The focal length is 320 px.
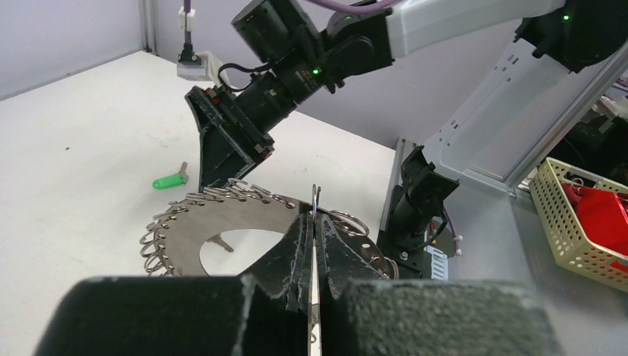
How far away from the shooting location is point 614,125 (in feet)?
6.307

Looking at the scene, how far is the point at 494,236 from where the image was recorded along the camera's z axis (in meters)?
0.636

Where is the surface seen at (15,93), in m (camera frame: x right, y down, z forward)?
(-0.561, -0.165, 0.590)

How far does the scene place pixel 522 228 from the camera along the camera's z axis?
2.230 feet

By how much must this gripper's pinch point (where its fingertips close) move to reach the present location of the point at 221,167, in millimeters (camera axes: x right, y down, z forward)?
(-104, -33, 202)

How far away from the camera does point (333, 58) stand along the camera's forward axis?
1.104ft

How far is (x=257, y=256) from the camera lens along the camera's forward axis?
452 millimetres

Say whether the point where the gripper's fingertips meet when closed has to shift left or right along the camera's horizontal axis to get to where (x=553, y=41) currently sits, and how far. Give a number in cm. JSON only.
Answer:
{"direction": "right", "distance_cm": 25.9}

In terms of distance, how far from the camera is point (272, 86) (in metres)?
0.346

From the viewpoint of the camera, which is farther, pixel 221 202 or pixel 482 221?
pixel 482 221

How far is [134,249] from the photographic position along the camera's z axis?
0.410m

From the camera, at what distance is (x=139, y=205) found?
1.529ft

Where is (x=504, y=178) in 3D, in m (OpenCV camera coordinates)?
(0.463, -0.008, 0.790)

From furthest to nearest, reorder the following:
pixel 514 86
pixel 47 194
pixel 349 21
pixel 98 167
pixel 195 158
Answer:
1. pixel 195 158
2. pixel 98 167
3. pixel 47 194
4. pixel 514 86
5. pixel 349 21

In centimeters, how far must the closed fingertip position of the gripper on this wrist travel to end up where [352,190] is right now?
48.1

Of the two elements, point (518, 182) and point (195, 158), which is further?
point (518, 182)

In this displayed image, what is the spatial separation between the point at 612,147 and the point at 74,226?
254.9 cm

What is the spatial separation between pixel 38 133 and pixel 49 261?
277 mm

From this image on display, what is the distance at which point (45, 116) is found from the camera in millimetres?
559

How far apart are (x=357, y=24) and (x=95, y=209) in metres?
0.417

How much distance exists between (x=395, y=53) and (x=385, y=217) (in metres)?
0.319

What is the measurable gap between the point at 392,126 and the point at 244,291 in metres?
0.828

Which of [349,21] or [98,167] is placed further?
[98,167]

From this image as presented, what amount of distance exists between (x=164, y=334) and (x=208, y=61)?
385mm

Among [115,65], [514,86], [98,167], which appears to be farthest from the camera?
[115,65]

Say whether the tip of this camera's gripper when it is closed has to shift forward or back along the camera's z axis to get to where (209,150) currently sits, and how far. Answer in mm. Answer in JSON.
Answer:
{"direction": "forward", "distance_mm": 198}

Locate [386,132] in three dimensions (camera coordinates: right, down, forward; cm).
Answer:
(17.8, -12.8, 83.7)
